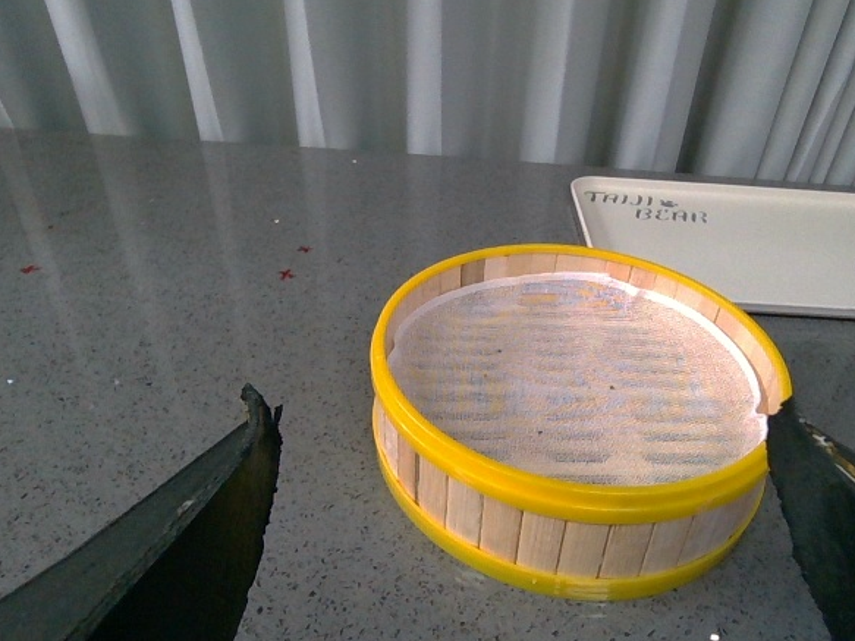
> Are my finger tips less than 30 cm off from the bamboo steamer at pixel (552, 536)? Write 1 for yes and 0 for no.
1
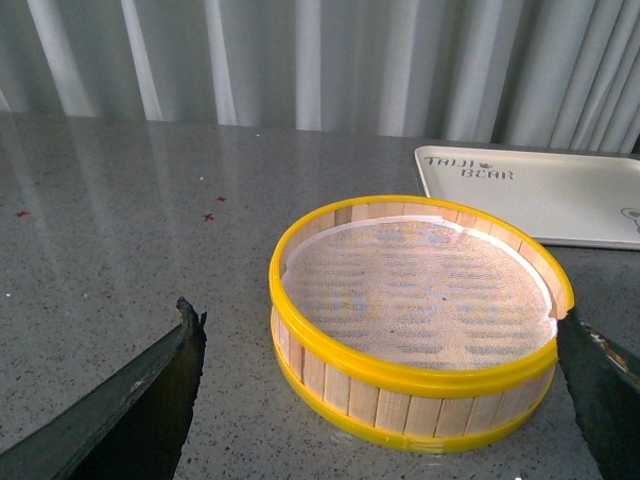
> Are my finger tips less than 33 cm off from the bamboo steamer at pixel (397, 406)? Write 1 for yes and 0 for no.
1
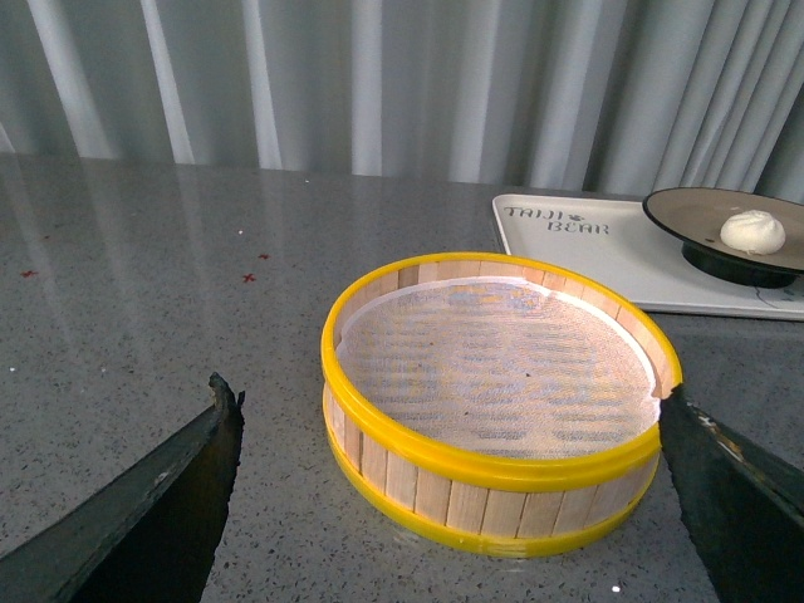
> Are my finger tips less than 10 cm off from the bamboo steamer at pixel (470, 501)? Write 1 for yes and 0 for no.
0
